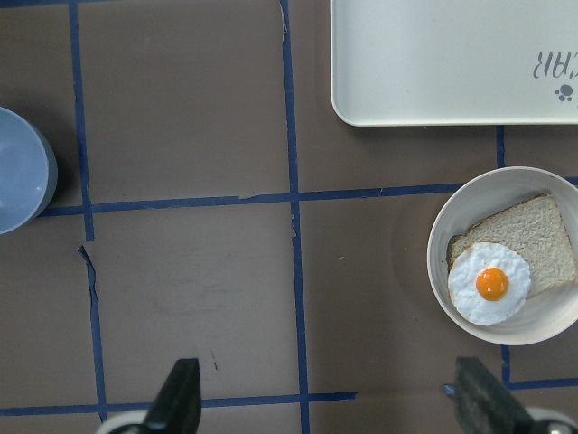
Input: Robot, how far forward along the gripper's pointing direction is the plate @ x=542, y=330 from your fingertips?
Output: Roughly 30.8 centimeters.
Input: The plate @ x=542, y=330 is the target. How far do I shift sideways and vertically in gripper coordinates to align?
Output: 27.1 centimeters right; 10.5 centimeters down.
